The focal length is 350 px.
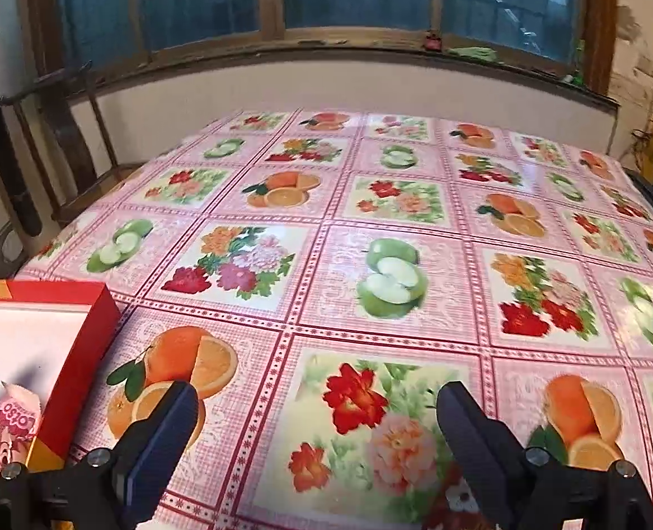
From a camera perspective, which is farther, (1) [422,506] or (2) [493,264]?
(2) [493,264]

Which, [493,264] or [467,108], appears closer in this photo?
[493,264]

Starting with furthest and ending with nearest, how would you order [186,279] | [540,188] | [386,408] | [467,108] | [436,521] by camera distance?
1. [467,108]
2. [540,188]
3. [186,279]
4. [386,408]
5. [436,521]

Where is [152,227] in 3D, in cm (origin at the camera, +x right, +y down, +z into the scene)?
(-17.1, -3.9, 30.8)

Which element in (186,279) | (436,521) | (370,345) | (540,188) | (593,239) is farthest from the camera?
(540,188)

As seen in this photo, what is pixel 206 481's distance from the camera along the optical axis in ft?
0.44

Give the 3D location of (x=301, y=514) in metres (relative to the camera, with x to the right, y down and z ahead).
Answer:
(-0.010, 0.110, 0.122)

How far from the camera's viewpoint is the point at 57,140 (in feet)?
3.07

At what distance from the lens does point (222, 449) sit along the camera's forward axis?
0.15m

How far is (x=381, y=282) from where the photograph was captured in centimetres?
24.2

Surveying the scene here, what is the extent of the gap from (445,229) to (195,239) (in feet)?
0.73

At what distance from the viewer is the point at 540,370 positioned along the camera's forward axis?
177 mm

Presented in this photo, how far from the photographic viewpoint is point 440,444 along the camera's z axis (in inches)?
5.81

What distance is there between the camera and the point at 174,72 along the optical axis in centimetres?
119.5

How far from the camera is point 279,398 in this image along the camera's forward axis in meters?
0.17

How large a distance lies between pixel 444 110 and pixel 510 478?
128.1 centimetres

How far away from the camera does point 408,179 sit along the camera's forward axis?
37.7cm

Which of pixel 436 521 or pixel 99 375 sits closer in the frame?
pixel 436 521

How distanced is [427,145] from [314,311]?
361 millimetres

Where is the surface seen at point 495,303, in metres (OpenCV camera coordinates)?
(0.120, 0.025, 0.222)

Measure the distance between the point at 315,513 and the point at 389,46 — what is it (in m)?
1.31

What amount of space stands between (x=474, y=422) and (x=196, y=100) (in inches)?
58.98

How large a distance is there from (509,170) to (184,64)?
133.1 cm
